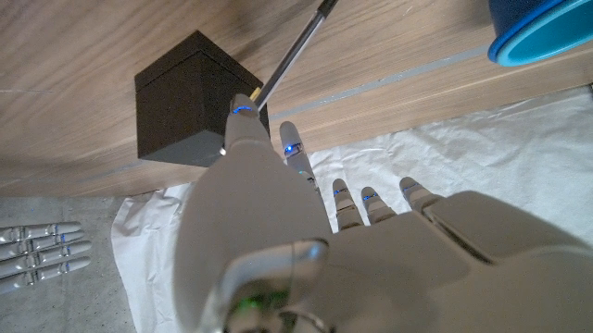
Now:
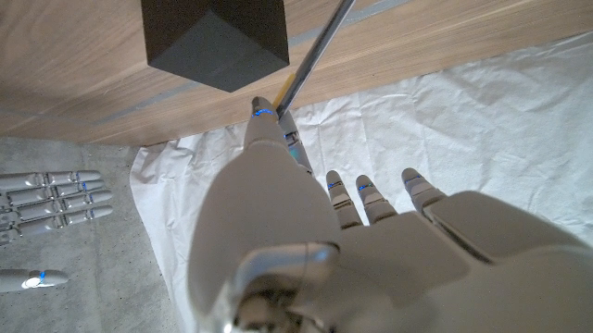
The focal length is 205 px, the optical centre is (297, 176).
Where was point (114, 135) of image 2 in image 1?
[99, 189]
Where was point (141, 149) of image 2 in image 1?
[126, 199]
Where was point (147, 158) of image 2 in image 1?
[132, 209]
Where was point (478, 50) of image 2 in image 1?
[439, 114]
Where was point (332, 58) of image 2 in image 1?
[311, 125]
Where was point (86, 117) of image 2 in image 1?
[72, 177]
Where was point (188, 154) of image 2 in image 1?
[175, 203]
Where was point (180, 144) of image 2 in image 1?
[167, 193]
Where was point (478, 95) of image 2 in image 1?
[444, 151]
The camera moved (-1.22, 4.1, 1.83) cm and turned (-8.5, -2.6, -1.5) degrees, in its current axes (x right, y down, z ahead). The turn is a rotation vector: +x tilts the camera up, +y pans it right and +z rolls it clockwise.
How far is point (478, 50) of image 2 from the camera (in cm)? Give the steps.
Match in image 1: (439, 114)
Lens distortion: small, but non-square pixels can throw off triangulation
Depth ≈ 38.0 cm
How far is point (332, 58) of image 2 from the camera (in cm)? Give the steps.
Match in image 1: (311, 125)
Lens distortion: small, but non-square pixels can throw off triangulation
Depth ≈ 34.5 cm
